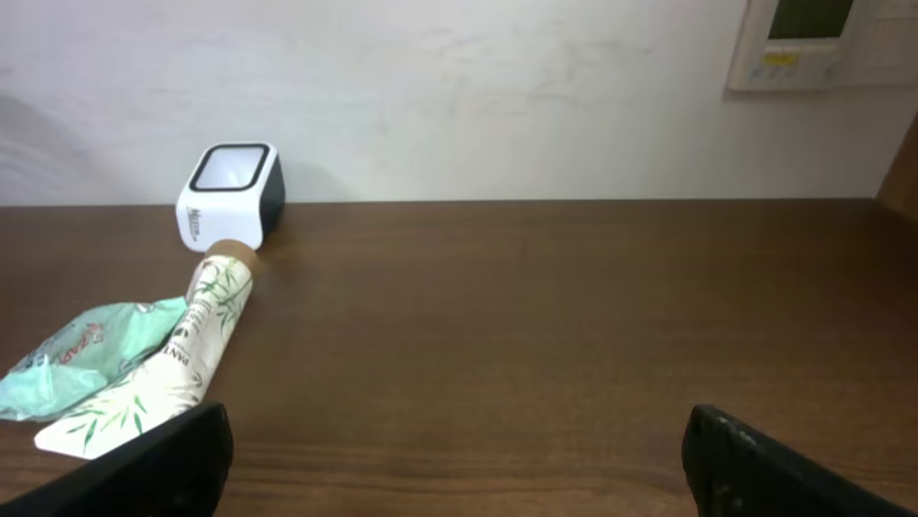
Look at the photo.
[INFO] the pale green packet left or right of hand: left
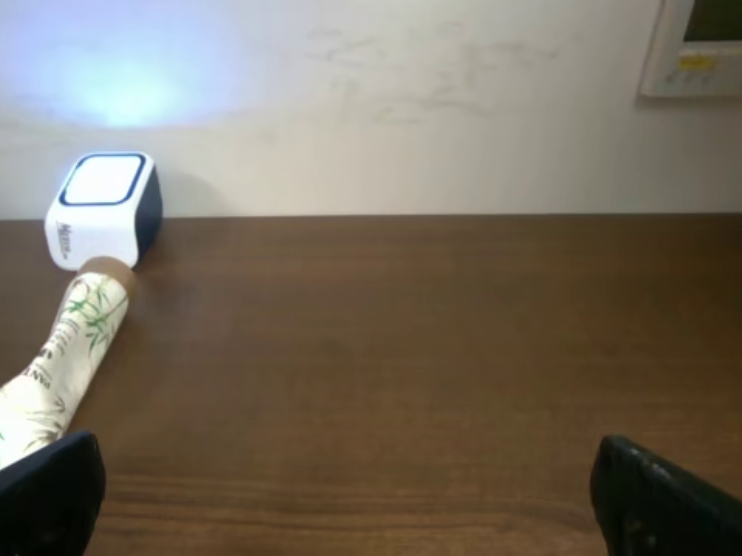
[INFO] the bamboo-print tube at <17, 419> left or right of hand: left
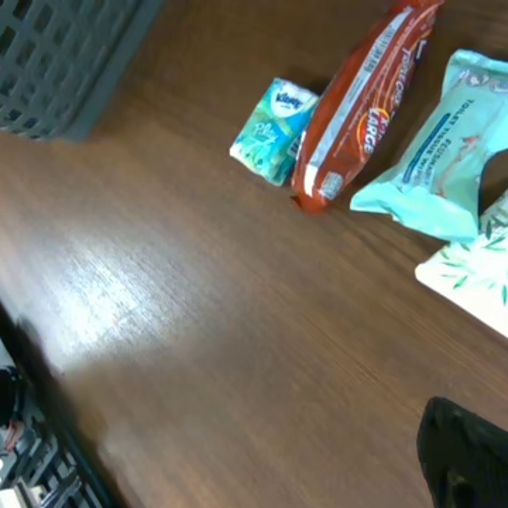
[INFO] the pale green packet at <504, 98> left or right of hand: right
